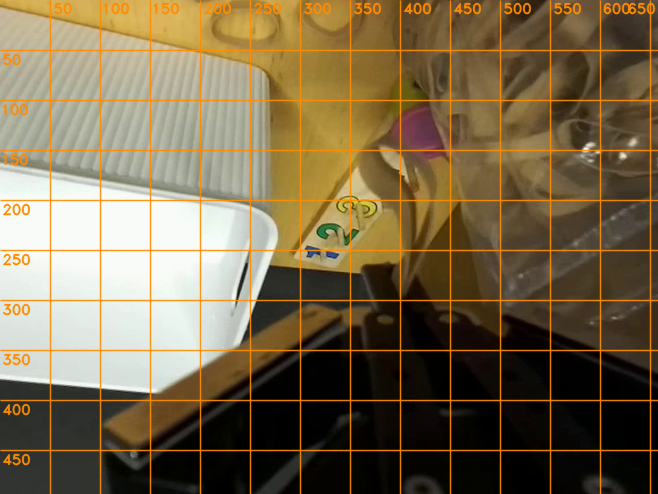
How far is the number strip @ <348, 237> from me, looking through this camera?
53.3 centimeters.
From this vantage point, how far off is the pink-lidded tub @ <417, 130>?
36.1 centimeters.
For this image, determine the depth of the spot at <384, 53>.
37.7 centimeters.
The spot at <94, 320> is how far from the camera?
49.8 centimeters.
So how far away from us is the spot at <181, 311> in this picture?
53.4 centimeters.
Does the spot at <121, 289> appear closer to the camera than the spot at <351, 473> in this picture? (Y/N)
N.
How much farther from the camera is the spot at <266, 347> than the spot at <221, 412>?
2.0 centimeters.
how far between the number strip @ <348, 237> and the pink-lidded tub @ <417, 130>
19.1 centimeters.
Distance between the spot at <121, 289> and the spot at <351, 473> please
50.6 centimeters.
